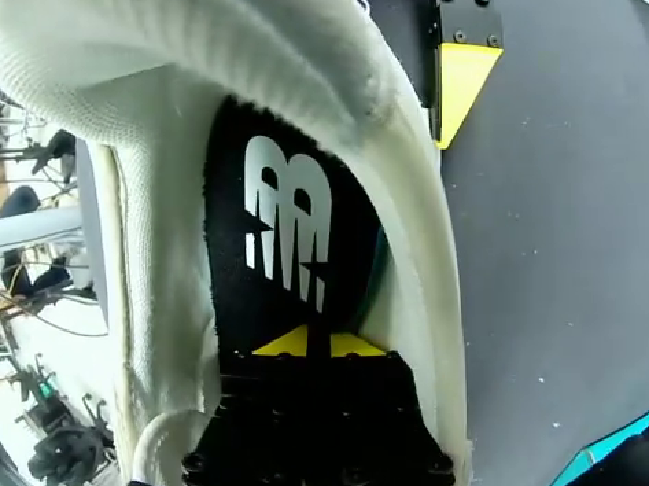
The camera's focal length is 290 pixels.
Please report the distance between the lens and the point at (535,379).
4.7 inches
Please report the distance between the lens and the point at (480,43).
2.4 inches
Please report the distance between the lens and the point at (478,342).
4.8 inches
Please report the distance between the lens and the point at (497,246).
4.4 inches
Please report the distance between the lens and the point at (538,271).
4.3 inches
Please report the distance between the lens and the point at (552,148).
3.7 inches
